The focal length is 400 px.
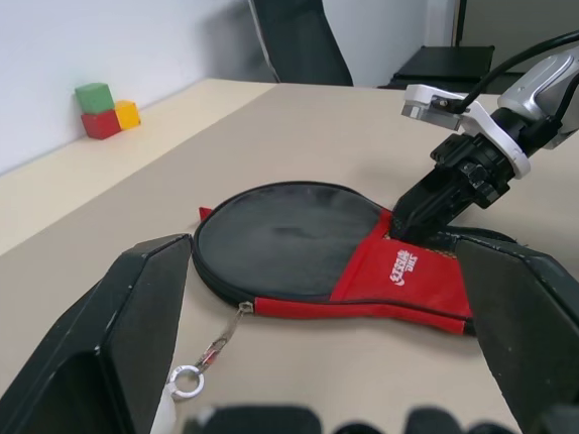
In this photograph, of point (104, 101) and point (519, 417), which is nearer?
point (519, 417)

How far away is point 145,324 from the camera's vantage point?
0.072 metres

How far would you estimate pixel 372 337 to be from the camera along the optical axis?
0.279m

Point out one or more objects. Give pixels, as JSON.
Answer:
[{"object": "ring", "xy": [186, 380]}]

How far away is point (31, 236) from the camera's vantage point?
1.438ft

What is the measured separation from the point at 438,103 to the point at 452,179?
0.062 metres

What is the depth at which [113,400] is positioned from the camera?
6.3cm

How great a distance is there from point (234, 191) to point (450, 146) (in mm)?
252

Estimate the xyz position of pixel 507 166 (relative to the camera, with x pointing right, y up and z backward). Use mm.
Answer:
(170, 40, -307)

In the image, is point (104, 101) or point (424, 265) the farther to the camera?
point (104, 101)

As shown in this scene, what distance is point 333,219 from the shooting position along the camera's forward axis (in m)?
0.391

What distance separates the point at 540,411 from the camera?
0.069 meters

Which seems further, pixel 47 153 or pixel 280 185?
pixel 47 153

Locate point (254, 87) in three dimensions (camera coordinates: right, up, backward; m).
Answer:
(-0.076, 0.284, -0.869)

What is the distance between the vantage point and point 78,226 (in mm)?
445

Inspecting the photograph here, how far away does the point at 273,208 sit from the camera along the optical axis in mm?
417

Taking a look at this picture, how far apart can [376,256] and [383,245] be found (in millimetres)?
13
